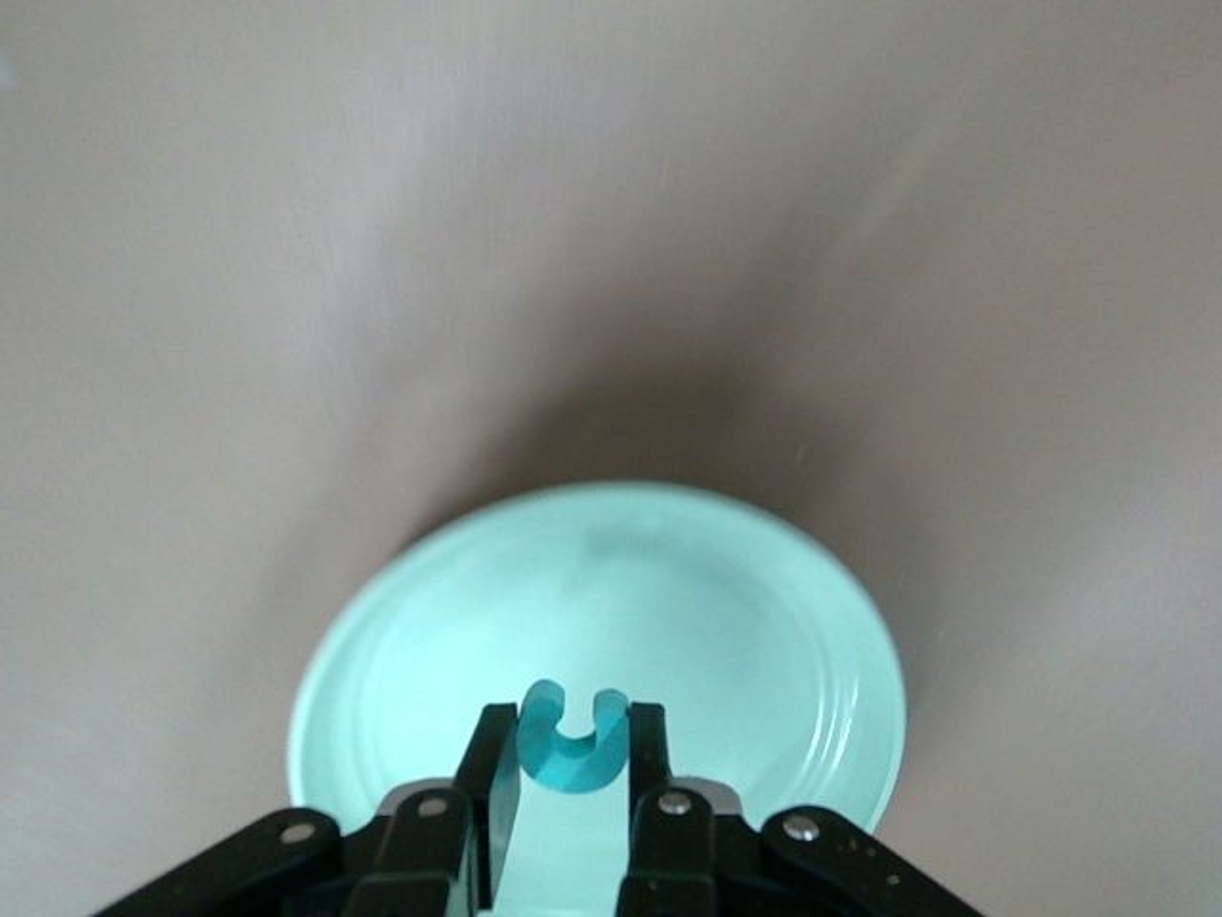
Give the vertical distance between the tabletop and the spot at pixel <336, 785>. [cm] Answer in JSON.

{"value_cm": 1.7}

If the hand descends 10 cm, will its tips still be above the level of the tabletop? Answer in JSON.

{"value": false}

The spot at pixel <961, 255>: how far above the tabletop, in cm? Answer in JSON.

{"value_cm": 0.0}

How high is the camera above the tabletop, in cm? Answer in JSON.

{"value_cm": 21.7}

